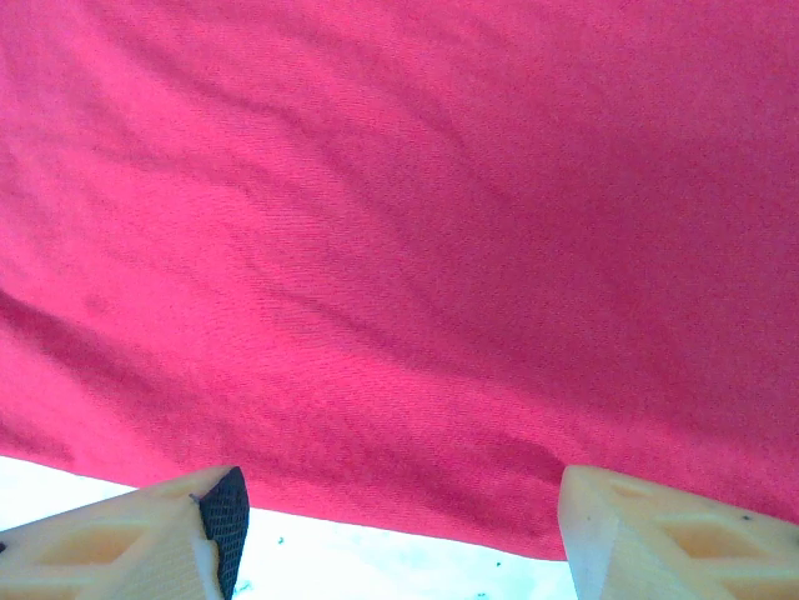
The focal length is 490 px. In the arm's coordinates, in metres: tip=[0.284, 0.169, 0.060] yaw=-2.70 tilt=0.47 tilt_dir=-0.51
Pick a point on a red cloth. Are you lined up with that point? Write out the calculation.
Red cloth: pixel (403, 259)
Going straight down, the gripper lands at: (450, 415)
Offset right in the picture ≈ -0.013 m
Offset up in the picture ≈ 0.045 m
Picture right, in the arm's axes = (cos(yaw), sin(yaw)) = (cos(-2.70), sin(-2.70)) = (-0.904, -0.427)
Picture up, in the arm's axes = (-sin(yaw), cos(yaw)) = (0.427, -0.904)
Move = offset right × picture right + offset up × picture up = -0.013 × (-0.904, -0.427) + 0.045 × (0.427, -0.904) = (0.031, -0.035) m
Target = tip + move = (0.284, 0.169) + (0.031, -0.035) = (0.315, 0.134) m
Distance to move = √(0.031² + (-0.035)²) = 0.047 m
Lined up (within 0.02 m)? 0.047 ≥ 0.02, so no
